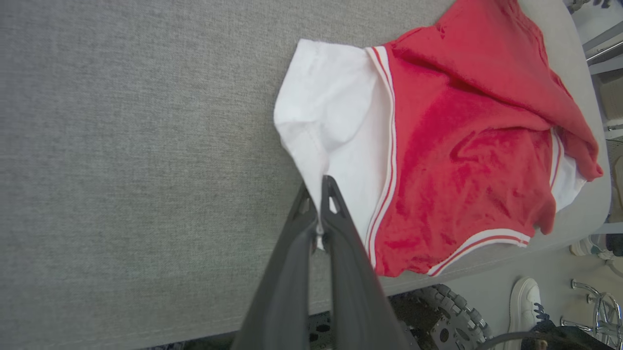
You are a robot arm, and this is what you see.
Input: Out of the point at (x=475, y=237) and the point at (x=190, y=206), which is closer in?
Output: point at (x=190, y=206)
Input: Say the depth of the point at (x=78, y=182). [cm] Number only.
Output: 11.3
Input: Check whether the point at (x=320, y=26) lies at a greater depth than the point at (x=178, y=286).
Output: yes
